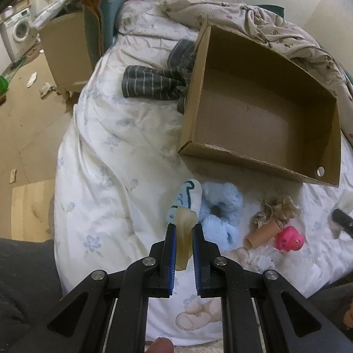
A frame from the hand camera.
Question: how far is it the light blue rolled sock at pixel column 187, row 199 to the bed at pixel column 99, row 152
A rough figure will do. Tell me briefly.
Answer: Looks like 15 centimetres.

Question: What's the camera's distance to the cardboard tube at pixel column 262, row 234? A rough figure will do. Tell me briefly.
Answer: 21 centimetres or so.

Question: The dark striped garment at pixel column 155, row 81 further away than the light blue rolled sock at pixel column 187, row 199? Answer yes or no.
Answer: Yes.

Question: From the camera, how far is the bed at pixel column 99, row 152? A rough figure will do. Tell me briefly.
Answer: Roughly 23 centimetres from the viewpoint.

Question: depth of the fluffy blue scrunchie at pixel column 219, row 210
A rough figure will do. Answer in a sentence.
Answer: The depth is 20 centimetres.

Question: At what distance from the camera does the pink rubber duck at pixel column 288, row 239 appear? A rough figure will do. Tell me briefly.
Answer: Roughly 21 centimetres from the viewpoint.

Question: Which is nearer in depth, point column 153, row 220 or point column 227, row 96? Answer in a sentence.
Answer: That's point column 153, row 220.

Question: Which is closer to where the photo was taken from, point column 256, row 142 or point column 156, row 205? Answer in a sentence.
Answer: The nearer one is point column 156, row 205.

